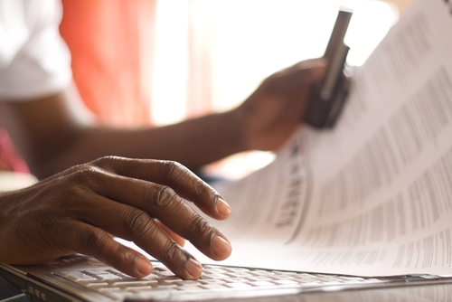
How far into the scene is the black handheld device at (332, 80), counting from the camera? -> approximately 77.9 centimeters
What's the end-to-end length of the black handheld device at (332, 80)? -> approximately 14.5 centimeters
